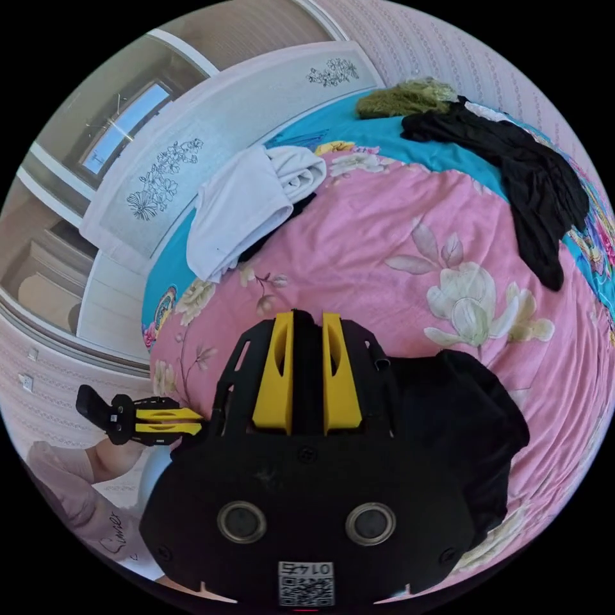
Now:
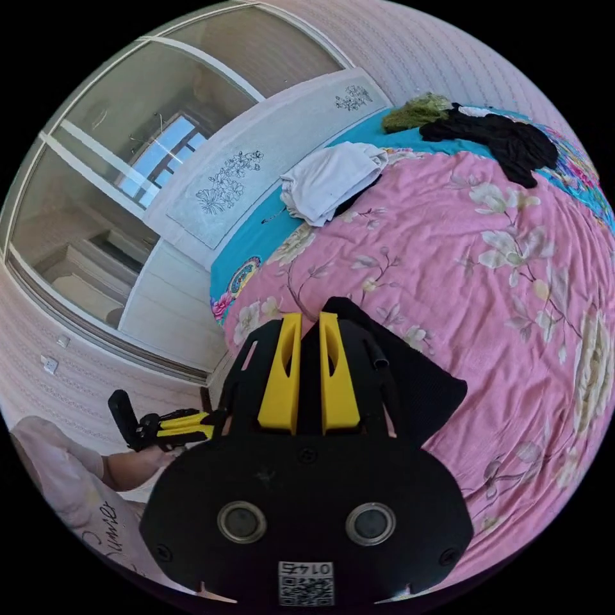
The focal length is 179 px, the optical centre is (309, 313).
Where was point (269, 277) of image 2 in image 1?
[172, 335]
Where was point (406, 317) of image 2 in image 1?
hidden
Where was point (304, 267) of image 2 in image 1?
[194, 343]
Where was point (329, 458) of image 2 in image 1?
on the gripper
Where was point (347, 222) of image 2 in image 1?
[241, 288]
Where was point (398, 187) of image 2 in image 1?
[318, 236]
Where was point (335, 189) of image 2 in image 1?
[223, 240]
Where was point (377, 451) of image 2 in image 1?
on the gripper
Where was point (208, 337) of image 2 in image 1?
hidden
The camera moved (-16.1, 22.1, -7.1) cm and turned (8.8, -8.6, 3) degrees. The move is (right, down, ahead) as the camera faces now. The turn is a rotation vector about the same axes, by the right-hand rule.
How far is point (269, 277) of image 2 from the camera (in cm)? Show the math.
In image 1: (172, 335)
Lens distortion: too large to triangulate
Depth ≈ 45.7 cm
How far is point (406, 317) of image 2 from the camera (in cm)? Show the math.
In image 1: hidden, so can't triangulate
Depth ≈ 22.6 cm
